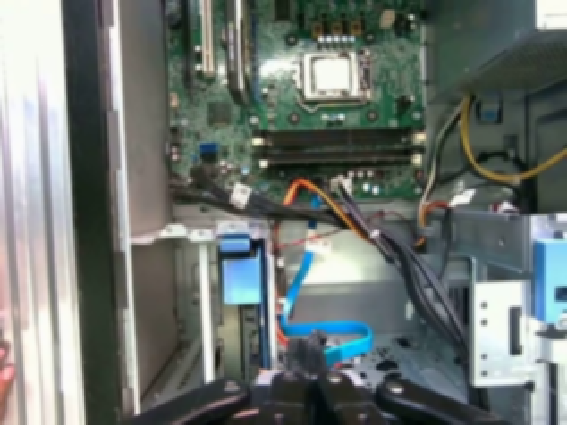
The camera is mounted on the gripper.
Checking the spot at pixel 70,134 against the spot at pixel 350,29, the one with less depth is the spot at pixel 70,134.
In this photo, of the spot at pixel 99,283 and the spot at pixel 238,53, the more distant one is the spot at pixel 238,53.
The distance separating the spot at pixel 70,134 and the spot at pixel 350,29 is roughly 10.6 in.
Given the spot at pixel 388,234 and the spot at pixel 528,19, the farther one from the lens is the spot at pixel 388,234.
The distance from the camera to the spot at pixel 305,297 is 14.3 in.
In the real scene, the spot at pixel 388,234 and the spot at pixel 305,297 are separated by 4.7 in, point to point.
